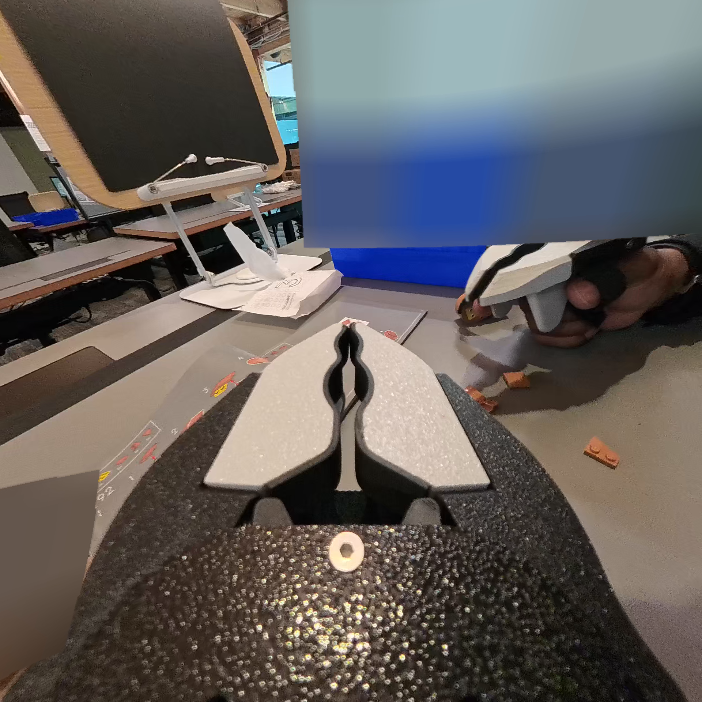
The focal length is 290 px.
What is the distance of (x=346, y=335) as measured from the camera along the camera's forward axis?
119mm

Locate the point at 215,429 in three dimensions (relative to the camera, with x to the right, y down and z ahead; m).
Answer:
(-0.035, 0.020, 0.075)

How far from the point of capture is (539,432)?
20.4cm

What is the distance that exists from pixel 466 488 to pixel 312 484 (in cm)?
3.4

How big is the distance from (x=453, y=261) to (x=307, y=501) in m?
0.37

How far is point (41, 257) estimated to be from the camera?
162.2 cm

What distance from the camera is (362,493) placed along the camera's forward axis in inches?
7.25

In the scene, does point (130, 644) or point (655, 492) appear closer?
point (130, 644)

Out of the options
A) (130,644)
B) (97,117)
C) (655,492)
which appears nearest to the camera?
(130,644)

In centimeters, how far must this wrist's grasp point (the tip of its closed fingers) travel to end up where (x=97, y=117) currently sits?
48.7

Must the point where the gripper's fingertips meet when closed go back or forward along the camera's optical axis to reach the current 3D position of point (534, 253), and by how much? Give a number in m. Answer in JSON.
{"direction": "forward", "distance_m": 0.052}

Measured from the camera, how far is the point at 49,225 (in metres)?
2.77

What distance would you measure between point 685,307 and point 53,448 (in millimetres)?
562

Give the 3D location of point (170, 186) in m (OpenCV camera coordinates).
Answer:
(-0.257, -0.235, 0.420)

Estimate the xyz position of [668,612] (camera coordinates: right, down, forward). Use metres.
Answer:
(0.136, 0.112, 0.126)

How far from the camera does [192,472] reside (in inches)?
2.56

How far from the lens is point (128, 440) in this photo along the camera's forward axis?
245 millimetres

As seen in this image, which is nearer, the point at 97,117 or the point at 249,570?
the point at 249,570

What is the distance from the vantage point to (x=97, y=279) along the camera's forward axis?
1.38 metres

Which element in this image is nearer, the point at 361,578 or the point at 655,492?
the point at 361,578

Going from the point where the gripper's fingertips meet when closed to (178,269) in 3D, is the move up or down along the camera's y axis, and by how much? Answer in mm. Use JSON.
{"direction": "up", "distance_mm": 486}

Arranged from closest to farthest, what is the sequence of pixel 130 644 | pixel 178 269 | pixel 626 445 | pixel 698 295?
pixel 130 644 < pixel 626 445 < pixel 698 295 < pixel 178 269

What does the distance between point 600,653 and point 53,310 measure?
1.98 metres

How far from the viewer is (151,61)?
40.8 cm

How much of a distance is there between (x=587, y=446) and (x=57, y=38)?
2.211 feet

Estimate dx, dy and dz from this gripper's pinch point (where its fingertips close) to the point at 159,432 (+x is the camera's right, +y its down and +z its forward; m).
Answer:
(-0.145, 0.073, 0.081)

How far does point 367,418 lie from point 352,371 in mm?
196
